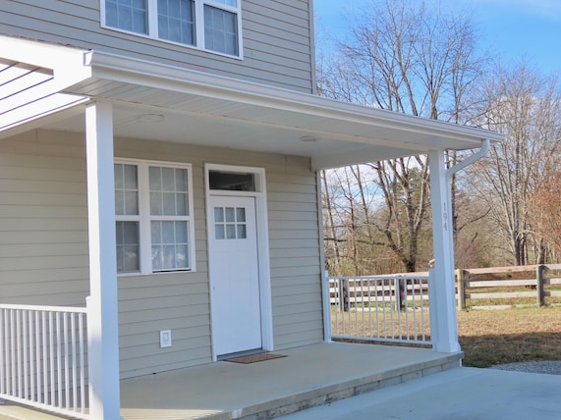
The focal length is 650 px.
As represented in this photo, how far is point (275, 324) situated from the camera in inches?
315

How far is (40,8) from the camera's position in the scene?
6.12 meters

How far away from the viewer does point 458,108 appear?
22049 millimetres

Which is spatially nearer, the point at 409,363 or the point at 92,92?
the point at 92,92

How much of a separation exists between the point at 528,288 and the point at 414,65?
9128mm

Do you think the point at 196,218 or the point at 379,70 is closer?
the point at 196,218

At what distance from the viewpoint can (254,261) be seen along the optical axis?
795 cm

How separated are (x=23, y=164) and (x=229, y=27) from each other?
316 centimetres

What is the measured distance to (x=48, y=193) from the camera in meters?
6.04

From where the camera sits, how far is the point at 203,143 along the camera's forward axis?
23.8 ft

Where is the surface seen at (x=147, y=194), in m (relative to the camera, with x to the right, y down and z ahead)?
(-1.39, -0.16, 6.78)

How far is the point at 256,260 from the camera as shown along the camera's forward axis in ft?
26.2

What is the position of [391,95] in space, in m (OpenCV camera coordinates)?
(3.78, -3.89, 22.00)

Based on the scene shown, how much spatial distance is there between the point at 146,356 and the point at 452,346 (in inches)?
135

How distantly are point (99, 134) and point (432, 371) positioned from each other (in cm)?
448

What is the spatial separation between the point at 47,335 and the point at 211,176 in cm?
261

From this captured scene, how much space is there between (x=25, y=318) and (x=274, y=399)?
2134 mm

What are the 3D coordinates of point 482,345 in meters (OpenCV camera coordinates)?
(2.86, 1.92, 9.08)

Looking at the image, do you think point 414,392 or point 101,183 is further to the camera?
point 414,392

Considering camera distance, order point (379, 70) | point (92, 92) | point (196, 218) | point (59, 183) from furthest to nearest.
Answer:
point (379, 70), point (196, 218), point (59, 183), point (92, 92)

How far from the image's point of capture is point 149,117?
563cm

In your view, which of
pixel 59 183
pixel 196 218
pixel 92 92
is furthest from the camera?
pixel 196 218

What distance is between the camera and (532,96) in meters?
22.6
